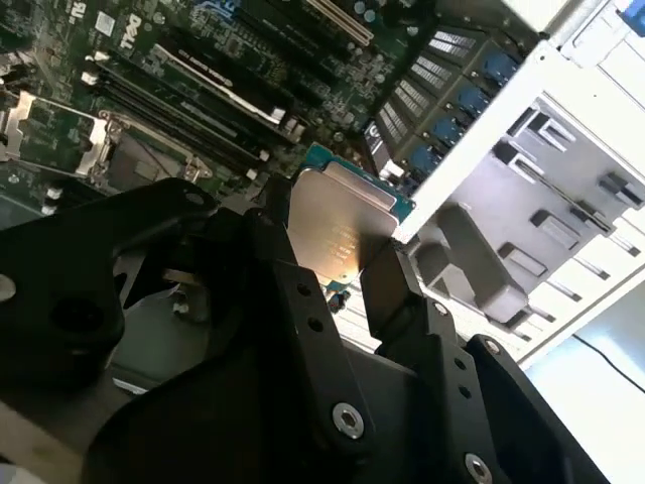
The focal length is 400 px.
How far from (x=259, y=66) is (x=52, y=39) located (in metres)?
0.16

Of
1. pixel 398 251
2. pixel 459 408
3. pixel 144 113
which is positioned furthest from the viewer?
pixel 144 113

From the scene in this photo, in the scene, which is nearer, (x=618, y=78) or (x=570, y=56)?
(x=570, y=56)

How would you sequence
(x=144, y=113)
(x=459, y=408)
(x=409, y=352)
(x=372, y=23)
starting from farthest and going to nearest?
(x=144, y=113), (x=372, y=23), (x=409, y=352), (x=459, y=408)

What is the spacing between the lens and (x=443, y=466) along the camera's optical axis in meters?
0.07

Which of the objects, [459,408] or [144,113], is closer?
[459,408]

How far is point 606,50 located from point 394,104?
134 mm

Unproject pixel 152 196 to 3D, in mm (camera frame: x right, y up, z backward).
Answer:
(-41, 11, -97)

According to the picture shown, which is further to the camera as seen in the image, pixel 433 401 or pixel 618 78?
pixel 618 78

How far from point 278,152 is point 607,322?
0.50m

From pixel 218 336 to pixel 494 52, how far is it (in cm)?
20.3

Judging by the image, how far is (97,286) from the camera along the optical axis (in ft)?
0.22

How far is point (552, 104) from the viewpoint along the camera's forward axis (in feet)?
1.18

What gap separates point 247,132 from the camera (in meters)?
0.34

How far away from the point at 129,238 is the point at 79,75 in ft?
1.03

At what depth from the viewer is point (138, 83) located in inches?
12.62

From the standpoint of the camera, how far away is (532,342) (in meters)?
0.52

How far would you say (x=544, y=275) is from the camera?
1.461 feet

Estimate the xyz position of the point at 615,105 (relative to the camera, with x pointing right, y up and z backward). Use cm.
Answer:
(27.1, 12.6, -36.4)

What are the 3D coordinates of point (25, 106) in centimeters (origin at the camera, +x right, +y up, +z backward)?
(-22.5, 10.3, -30.0)

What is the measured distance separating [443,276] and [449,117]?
26.0cm

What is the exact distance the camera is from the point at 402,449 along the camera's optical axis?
0.07 metres

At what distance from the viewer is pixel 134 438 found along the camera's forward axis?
0.179 ft
